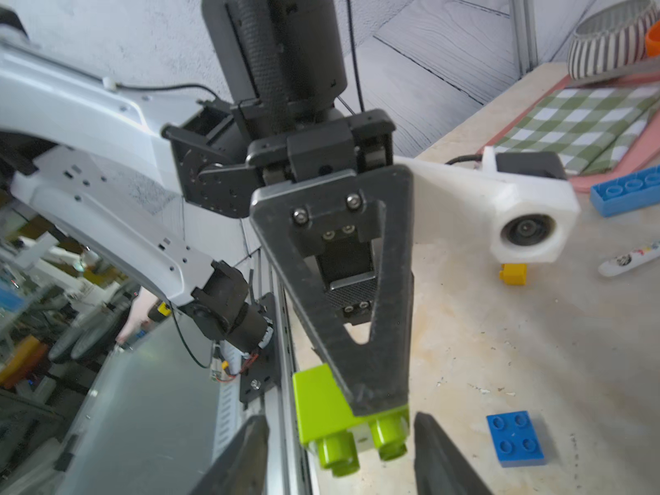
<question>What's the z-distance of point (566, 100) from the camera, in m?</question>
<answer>0.426 m</answer>
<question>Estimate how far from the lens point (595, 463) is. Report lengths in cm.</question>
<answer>18.1 cm</answer>
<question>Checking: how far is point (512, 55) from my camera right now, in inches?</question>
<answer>24.6 in</answer>
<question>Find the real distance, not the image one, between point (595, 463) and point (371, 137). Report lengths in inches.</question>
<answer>10.3 in</answer>
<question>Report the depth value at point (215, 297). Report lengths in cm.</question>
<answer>37.2 cm</answer>
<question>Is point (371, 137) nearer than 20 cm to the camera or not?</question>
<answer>yep</answer>
